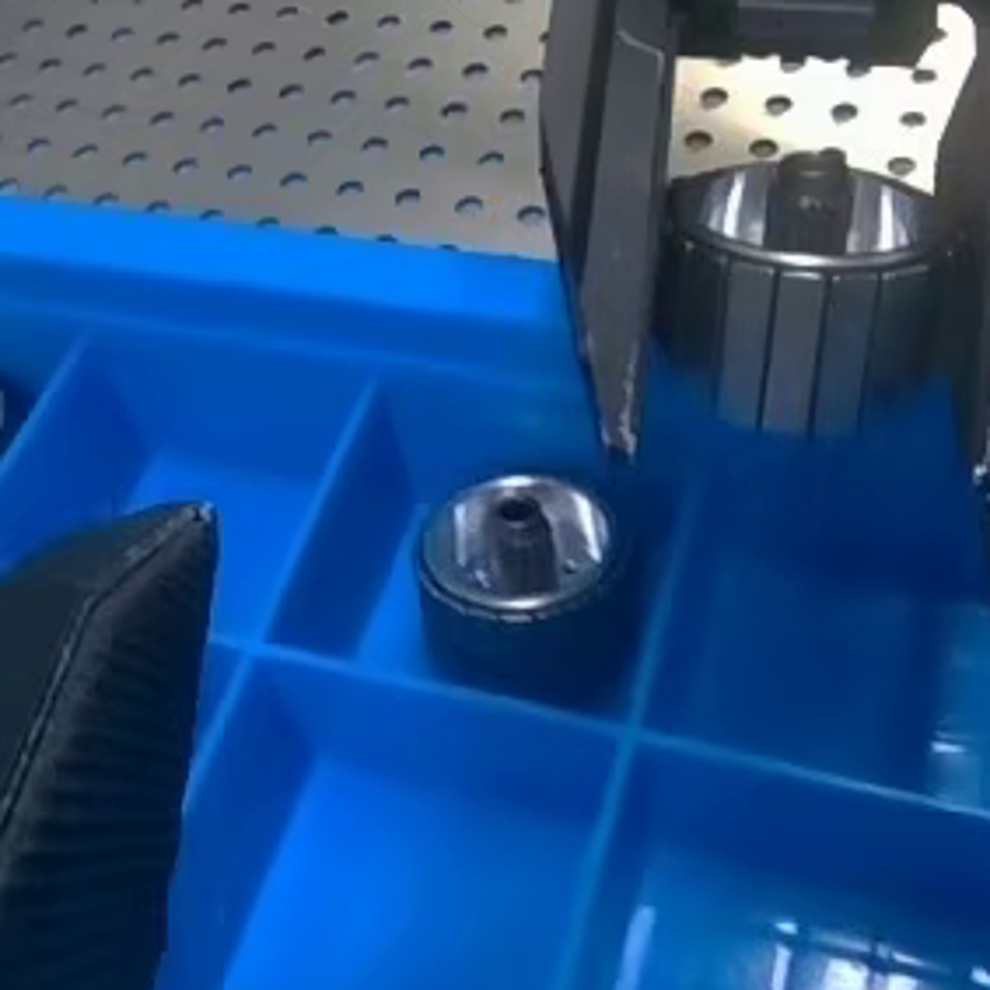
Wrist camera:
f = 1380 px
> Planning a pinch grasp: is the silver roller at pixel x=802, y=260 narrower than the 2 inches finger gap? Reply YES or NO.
YES
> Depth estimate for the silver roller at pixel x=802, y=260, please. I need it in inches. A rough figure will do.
6
